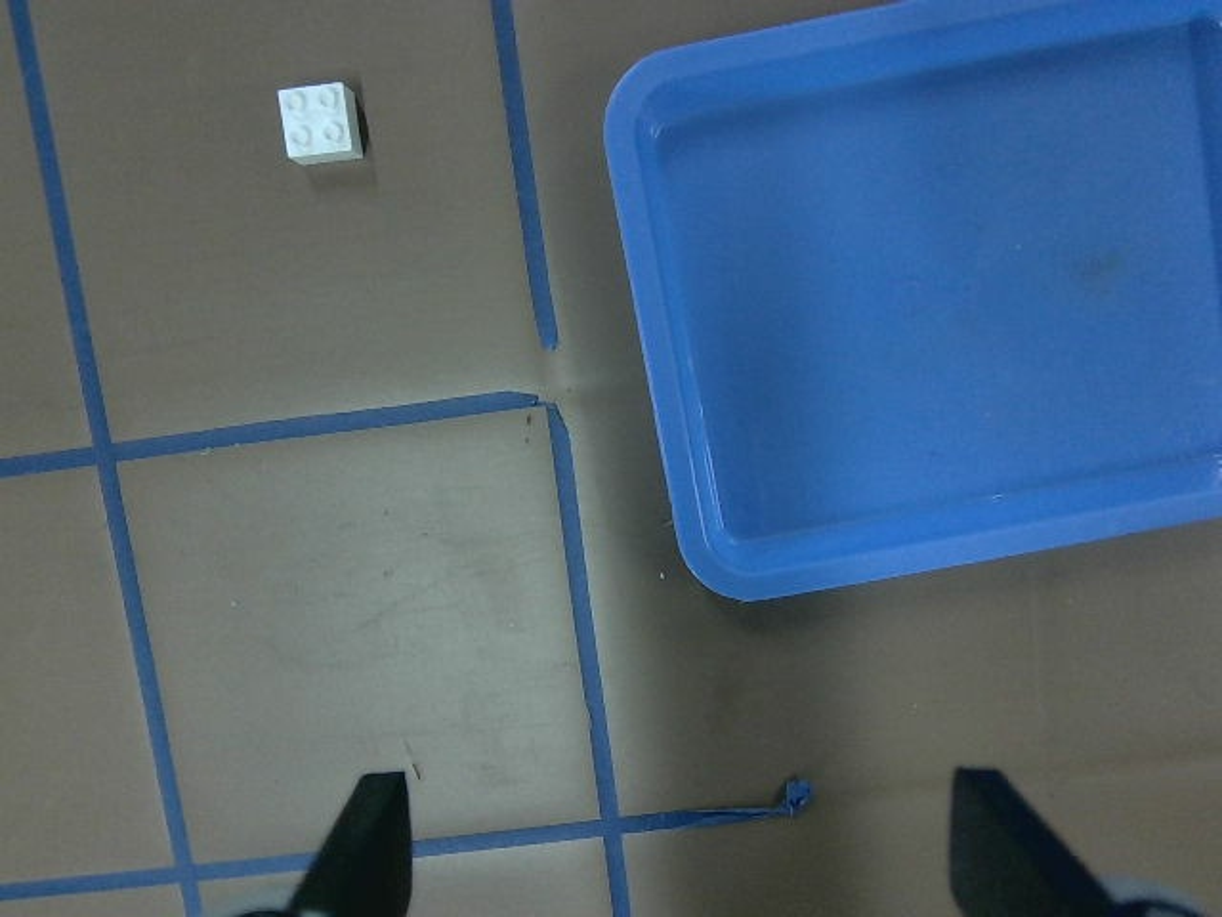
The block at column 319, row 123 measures 3.6 cm across.
